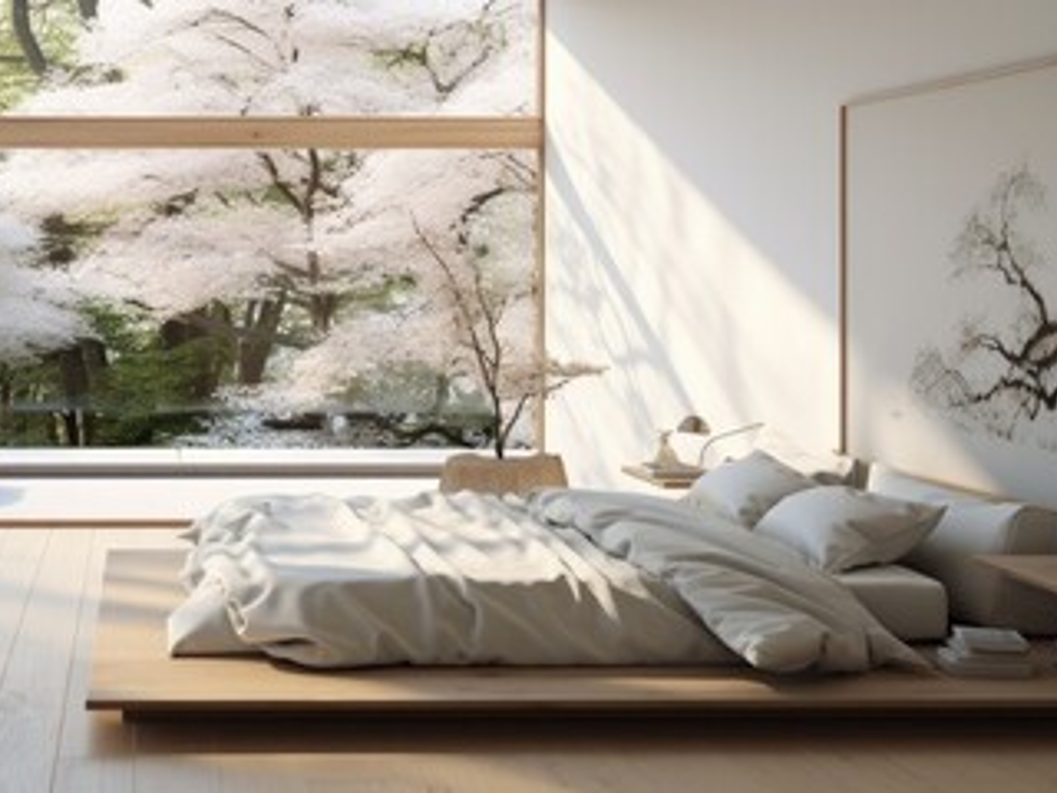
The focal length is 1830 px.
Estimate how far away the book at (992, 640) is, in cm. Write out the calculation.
Edge pixels: (947, 639), (1029, 644)
Actual size ~ 19.0 cm
Size in pixels = sqrt((1029 - 947)**2 + (644 - 639)**2) = 82 px
Distance from the camera = focal length * actual size / size in pixels = 1830 * 19.0 / 82 = 424.0 cm
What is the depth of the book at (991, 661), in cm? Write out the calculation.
Edge pixels: (935, 660), (1035, 667)
Actual size ~ 23.0 cm
Size in pixels = sqrt((1035 - 935)**2 + (667 - 660)**2) = 100 px
Distance from the camera = focal length * actual size / size in pixels = 1830 * 23.0 / 100 = 420.9 cm
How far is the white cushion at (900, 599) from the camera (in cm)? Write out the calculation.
Edge pixels: (868, 566), (945, 637)
Actual size ~ 26.2 cm
Size in pixels = sqrt((945 - 868)**2 + (637 - 566)**2) = 105 px
Distance from the camera = focal length * actual size / size in pixels = 1830 * 26.2 / 105 = 456.6 cm
